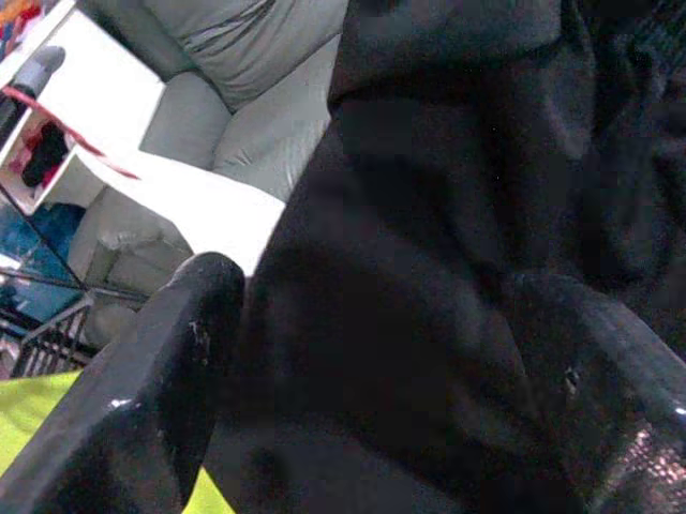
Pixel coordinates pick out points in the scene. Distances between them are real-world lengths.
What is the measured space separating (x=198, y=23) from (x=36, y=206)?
1.860ft

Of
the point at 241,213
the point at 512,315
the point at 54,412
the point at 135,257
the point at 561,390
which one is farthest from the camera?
the point at 135,257

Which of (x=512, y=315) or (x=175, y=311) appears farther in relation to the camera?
(x=512, y=315)

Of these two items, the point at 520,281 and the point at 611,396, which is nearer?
the point at 611,396

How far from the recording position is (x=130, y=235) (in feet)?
2.97

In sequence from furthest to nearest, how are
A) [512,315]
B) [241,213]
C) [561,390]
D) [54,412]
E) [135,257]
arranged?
1. [135,257]
2. [241,213]
3. [512,315]
4. [561,390]
5. [54,412]

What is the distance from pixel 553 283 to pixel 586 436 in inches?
1.18

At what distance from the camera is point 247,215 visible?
1.779ft

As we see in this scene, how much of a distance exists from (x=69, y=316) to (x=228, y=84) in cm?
64.9

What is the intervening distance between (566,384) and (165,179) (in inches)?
21.07

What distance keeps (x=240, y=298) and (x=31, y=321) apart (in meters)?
1.21

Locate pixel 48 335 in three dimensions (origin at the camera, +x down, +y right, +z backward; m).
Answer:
(0.188, -0.694, -1.019)

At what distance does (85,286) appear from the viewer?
91.8 cm

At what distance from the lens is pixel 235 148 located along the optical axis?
98.1cm

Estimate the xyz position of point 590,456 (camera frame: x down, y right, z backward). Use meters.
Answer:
(0.032, 0.039, -0.068)

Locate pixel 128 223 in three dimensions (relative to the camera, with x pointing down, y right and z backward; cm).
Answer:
(-6.9, -45.0, -90.6)

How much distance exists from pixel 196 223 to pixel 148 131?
55.1 cm

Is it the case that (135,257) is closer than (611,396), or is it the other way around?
(611,396)

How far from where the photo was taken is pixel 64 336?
1068 mm

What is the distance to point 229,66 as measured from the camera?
103.9cm

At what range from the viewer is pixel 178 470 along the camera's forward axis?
0.214ft

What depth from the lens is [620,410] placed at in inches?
2.41

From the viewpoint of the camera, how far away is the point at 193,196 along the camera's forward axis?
54.2 cm
